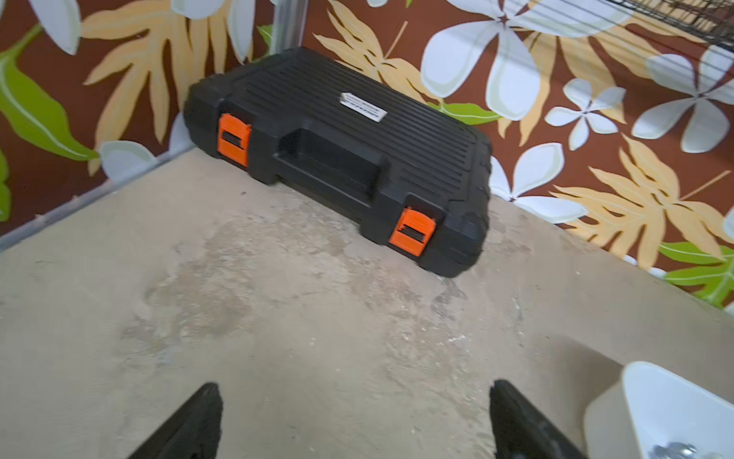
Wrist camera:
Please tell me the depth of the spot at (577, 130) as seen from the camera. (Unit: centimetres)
50.4 centimetres
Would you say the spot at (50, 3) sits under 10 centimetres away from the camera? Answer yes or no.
No
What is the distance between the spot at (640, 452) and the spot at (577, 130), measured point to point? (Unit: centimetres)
41.8 centimetres
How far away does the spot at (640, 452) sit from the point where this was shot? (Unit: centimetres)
23.1 centimetres
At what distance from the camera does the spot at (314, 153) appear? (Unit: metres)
0.380 metres
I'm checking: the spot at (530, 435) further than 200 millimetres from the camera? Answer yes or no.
No
